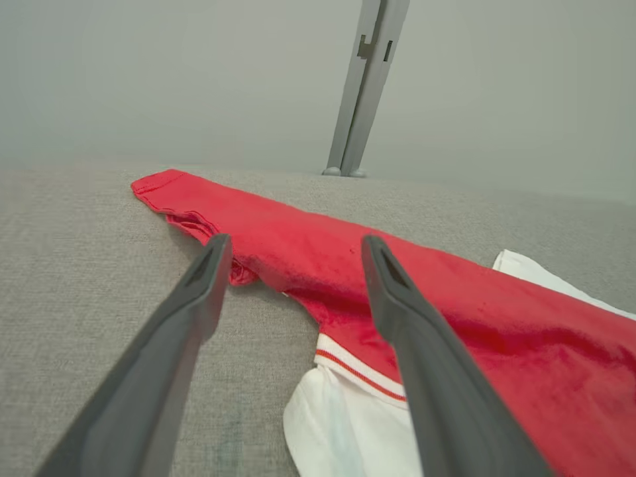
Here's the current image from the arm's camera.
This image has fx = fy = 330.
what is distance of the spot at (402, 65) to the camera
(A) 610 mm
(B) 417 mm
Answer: (A)
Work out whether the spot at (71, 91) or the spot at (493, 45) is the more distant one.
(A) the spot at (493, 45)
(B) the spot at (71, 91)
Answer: (A)
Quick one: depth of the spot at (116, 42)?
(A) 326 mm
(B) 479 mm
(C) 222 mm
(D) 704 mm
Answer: (B)
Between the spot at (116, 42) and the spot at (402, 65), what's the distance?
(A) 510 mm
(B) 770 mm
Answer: (A)
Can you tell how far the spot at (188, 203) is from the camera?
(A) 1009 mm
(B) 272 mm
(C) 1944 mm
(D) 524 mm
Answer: (B)
